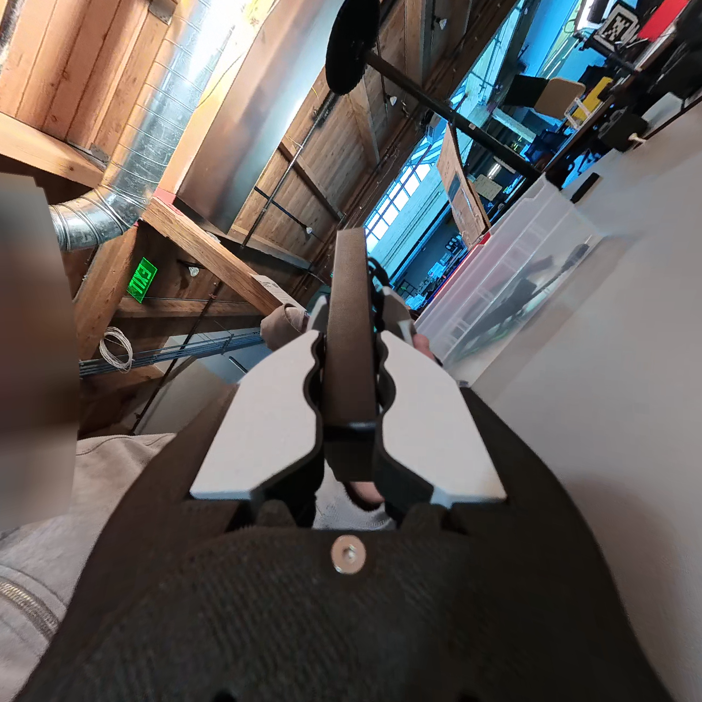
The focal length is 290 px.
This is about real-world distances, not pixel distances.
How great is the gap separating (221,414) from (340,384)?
0.045 metres

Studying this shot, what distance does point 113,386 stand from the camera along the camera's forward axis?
3748 mm

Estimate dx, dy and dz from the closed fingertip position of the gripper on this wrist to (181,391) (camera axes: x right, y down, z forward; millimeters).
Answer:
(-2621, 639, 4420)

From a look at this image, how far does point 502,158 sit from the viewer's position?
141.2cm

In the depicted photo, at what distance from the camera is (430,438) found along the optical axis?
0.078 metres

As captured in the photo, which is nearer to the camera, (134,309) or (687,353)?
(687,353)

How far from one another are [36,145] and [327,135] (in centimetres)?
365.7

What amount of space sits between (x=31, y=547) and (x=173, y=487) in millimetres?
304

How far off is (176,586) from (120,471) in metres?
0.369

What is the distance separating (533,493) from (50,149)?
2.759 metres

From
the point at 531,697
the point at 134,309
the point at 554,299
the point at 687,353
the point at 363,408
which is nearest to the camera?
the point at 531,697

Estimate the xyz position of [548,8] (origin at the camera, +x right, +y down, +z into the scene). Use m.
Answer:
(3.196, -5.521, 4.754)

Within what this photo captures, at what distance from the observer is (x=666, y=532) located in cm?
10.8

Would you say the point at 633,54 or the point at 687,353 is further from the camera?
the point at 633,54

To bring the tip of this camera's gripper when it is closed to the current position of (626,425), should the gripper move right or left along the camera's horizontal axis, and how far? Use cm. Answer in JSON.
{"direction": "right", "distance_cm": 14.3}

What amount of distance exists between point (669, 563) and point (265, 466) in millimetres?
142

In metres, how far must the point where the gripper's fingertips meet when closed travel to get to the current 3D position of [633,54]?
3.023

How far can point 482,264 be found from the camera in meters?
0.357

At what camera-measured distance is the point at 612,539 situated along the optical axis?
4.81 inches

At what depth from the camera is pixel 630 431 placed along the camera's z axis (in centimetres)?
14.8

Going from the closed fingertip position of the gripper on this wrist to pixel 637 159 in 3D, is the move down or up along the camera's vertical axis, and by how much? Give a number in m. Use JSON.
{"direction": "up", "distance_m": 0.280}

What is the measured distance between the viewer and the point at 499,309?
1.209 ft

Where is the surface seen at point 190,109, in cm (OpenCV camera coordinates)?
(-97.6, -146.7, 178.9)

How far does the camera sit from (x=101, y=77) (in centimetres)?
197.6

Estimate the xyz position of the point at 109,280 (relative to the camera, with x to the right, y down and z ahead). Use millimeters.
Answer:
(-1953, -568, 2378)

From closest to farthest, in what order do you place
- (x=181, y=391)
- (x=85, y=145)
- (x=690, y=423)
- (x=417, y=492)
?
(x=417, y=492)
(x=690, y=423)
(x=85, y=145)
(x=181, y=391)
